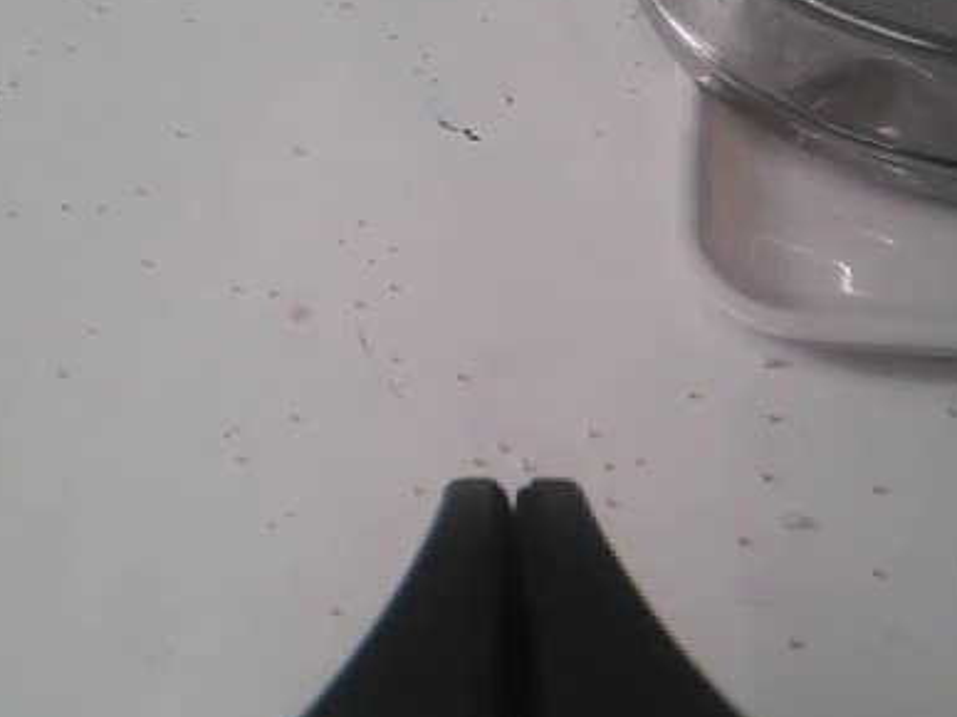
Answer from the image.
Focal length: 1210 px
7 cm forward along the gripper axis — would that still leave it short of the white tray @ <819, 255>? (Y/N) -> Y
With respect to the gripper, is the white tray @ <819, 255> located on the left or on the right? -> right
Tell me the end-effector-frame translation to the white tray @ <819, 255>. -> right 7.4 cm, then down 3.0 cm, then forward 16.2 cm
